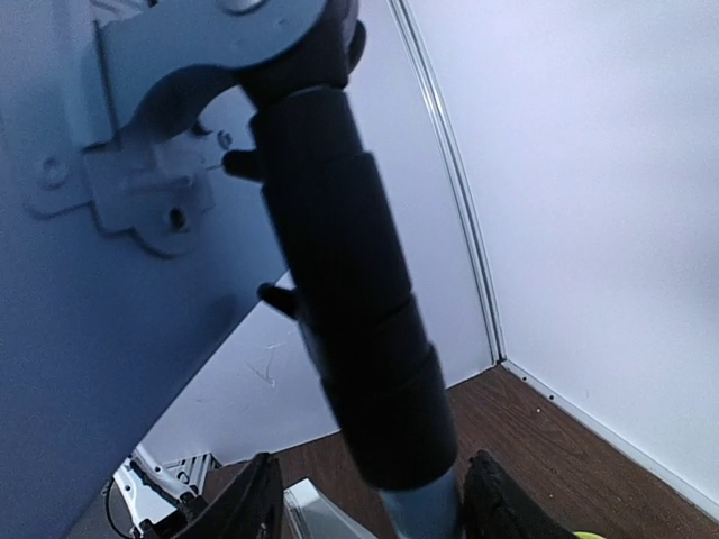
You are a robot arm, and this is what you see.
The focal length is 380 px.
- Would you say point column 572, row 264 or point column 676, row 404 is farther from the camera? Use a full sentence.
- Seen from the camera, of point column 572, row 264 and point column 676, row 404 the further one is point column 572, row 264.
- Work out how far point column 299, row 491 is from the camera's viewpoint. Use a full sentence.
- The range from the camera to point column 299, row 491 is 0.348 metres.
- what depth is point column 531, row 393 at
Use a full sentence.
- The camera sees point column 531, row 393 at a depth of 0.678 metres.
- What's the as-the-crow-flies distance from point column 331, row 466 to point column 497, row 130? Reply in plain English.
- Straight-line distance, point column 331, row 466 to point column 497, row 130: 0.684 metres.
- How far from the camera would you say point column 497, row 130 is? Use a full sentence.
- The camera is separated from point column 497, row 130 by 0.614 metres.
